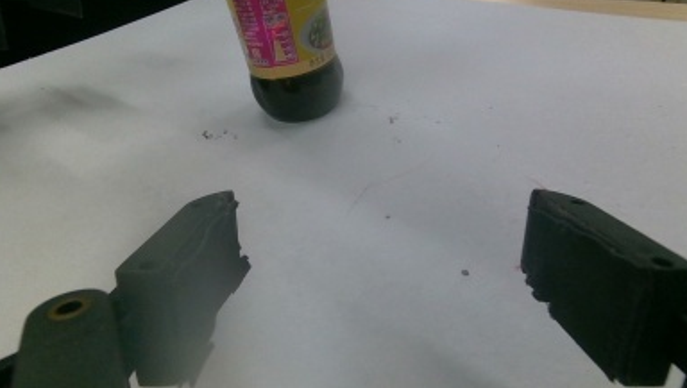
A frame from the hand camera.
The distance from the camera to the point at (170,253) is 2.7 in.
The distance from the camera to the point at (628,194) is 7.0 in.
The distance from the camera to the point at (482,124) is 9.3 in.
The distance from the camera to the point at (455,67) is 11.6 in.
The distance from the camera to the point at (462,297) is 6.1 in.
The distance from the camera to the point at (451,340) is 5.6 in.
